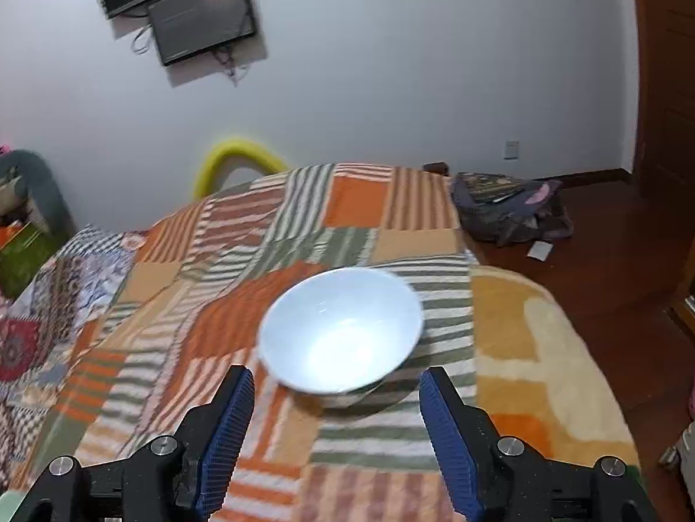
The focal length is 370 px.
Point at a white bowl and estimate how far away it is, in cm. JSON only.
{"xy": [343, 328], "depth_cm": 36.7}
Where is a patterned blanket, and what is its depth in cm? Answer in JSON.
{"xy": [339, 512], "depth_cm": 22.6}
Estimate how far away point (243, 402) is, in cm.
10.3
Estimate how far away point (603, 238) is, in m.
1.285
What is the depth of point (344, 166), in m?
0.777
